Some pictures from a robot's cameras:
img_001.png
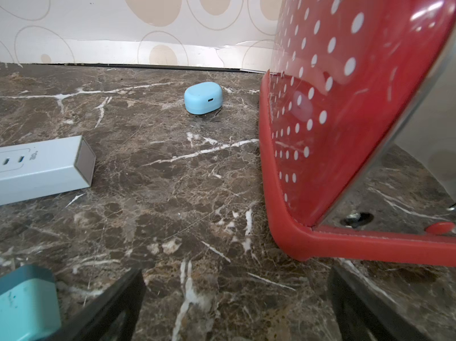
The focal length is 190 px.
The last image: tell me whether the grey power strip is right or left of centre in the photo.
left
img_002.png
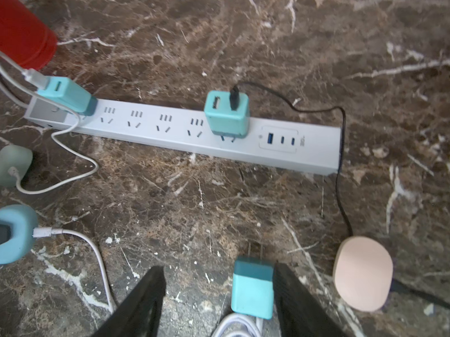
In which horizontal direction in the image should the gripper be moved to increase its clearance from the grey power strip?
left
